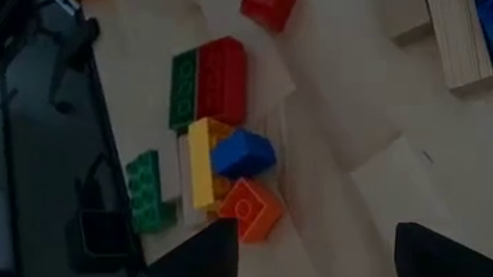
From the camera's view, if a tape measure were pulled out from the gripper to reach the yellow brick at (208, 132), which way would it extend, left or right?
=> left
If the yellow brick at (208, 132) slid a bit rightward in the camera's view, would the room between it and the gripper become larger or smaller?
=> smaller
